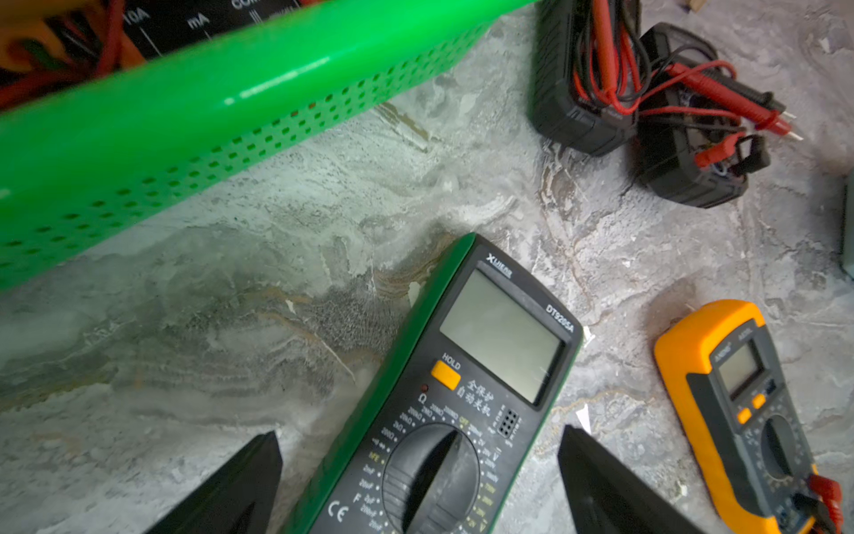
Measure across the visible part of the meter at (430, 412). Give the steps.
Real size ≈ 7.9 cm
Edges: (374, 379), (520, 465)
Size in pixels = √((520 − 374)² + (465 − 379)²) = 169 px
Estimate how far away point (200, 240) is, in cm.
13.5
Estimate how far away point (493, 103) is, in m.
0.192
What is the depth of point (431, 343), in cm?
13.9
